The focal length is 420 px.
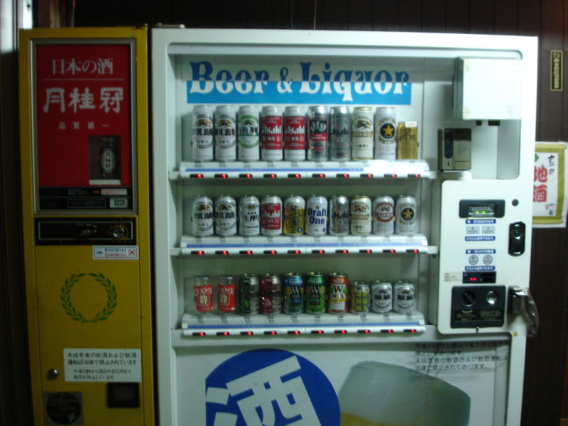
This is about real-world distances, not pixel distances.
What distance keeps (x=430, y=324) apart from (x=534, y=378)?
134 centimetres

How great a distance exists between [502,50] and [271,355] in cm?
186

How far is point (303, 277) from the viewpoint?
218 centimetres

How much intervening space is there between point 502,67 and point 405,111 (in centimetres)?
48

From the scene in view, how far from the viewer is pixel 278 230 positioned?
2074mm

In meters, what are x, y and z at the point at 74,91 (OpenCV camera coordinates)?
(-0.94, -0.55, 1.88)

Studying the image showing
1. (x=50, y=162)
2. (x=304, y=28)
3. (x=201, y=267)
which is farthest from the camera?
(x=304, y=28)

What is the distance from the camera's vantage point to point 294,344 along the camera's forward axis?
2.08 m

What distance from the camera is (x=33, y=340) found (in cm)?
192

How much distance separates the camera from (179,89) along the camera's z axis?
2.14 m

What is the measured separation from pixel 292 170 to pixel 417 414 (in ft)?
4.55

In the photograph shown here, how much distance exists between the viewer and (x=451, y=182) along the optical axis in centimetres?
200

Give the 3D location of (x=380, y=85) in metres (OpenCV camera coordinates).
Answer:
(0.50, -0.66, 2.18)

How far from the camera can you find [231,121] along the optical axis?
2.04 metres

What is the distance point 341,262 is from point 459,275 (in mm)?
588

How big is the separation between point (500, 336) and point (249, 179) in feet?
4.90

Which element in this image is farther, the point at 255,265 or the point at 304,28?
the point at 304,28

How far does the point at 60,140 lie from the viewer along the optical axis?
1.89 m

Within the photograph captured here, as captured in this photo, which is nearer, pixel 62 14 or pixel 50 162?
pixel 50 162

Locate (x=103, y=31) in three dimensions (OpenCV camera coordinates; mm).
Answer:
(-807, -810, 1871)

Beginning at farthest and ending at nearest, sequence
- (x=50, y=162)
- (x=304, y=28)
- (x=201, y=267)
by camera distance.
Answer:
1. (x=304, y=28)
2. (x=201, y=267)
3. (x=50, y=162)

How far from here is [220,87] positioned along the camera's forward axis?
2154 millimetres
